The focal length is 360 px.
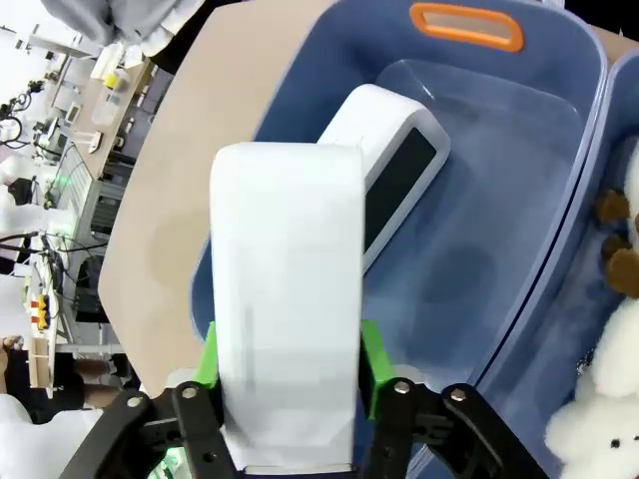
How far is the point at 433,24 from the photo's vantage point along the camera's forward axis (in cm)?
21.0

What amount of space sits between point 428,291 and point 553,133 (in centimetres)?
14.2

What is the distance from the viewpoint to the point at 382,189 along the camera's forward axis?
214 millimetres

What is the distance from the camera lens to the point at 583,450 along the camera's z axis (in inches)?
5.02

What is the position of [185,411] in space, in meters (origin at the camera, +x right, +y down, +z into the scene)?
(-0.037, 0.045, 0.087)

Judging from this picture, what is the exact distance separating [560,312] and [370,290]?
139 millimetres

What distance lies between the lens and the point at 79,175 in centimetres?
143.3

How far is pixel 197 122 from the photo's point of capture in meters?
0.476

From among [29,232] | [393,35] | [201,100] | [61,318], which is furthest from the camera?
[61,318]

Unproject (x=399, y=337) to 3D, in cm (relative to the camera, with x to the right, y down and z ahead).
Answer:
(5.7, 6.5, 25.0)

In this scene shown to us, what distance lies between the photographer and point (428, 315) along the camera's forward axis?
240 mm

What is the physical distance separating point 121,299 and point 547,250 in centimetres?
60.3

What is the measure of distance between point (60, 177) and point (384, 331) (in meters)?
2.214

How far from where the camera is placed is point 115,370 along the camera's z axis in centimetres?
228.0

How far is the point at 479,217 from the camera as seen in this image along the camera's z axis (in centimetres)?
22.8

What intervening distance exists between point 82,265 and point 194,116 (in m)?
1.380

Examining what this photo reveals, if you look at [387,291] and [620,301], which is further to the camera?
[387,291]

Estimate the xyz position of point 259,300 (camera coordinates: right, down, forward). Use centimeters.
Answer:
(-1.7, 1.5, 9.9)

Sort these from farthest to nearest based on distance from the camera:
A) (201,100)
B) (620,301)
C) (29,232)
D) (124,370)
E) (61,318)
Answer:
(124,370) → (61,318) → (29,232) → (201,100) → (620,301)

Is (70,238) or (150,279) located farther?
(70,238)

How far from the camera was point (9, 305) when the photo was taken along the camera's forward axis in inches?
81.78

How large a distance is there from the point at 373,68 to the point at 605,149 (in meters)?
0.199

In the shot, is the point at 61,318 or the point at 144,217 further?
the point at 61,318
